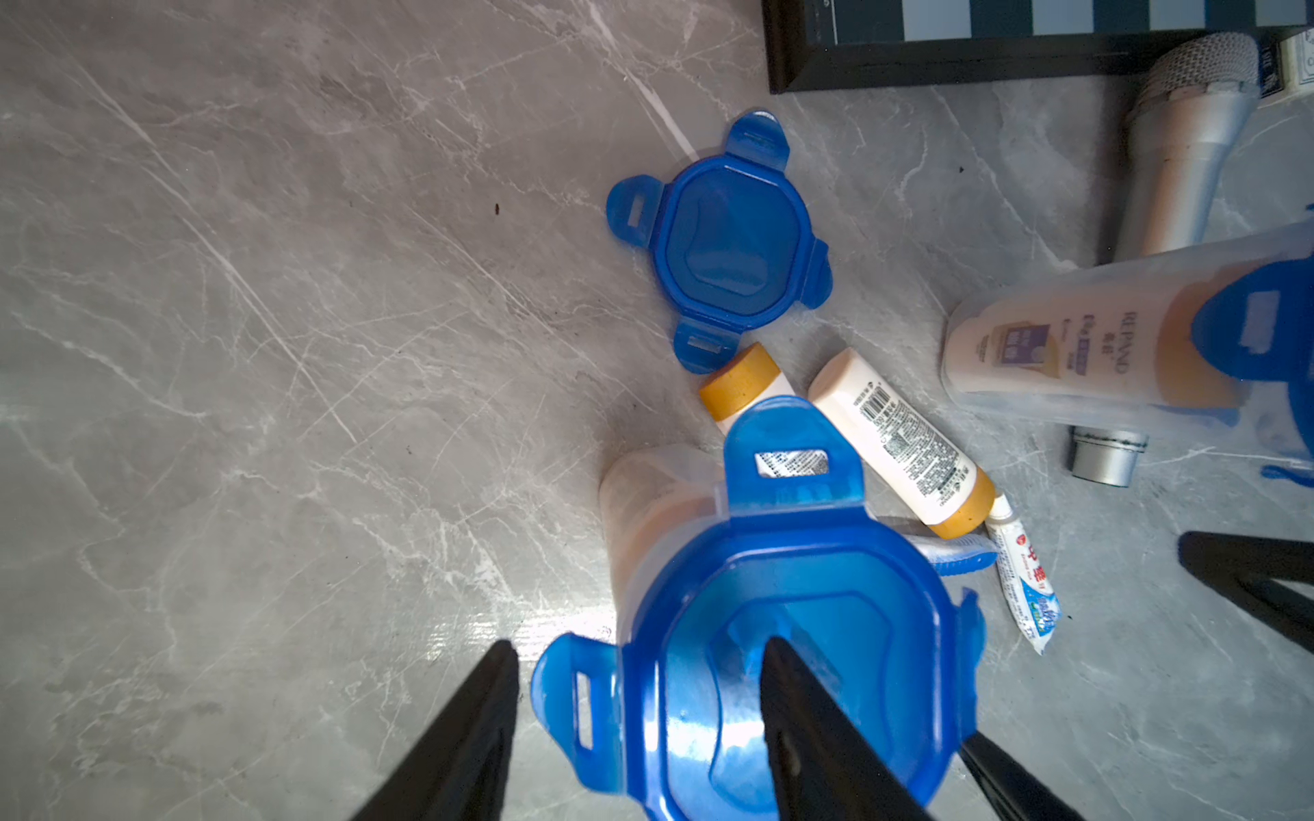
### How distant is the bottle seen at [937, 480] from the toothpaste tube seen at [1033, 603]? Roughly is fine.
~11 centimeters

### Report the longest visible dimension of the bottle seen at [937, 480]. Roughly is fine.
I make the bottle seen at [937, 480] about 12 centimeters.

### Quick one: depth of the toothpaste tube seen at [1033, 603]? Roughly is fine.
28 centimeters.

